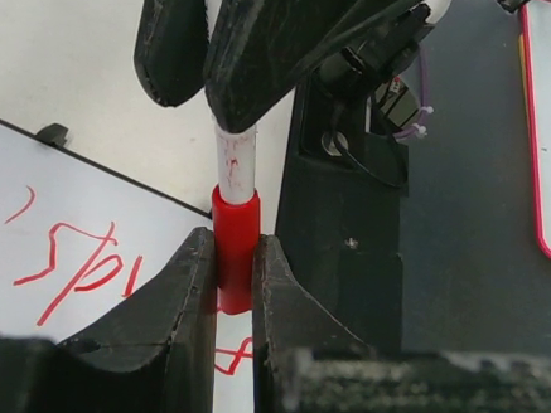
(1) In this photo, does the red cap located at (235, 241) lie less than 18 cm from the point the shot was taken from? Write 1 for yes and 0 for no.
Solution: 1
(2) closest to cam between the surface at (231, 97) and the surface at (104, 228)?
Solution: the surface at (231, 97)
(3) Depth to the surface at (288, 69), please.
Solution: 9.8 cm
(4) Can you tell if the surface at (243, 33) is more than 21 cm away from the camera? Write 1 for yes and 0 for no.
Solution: 0
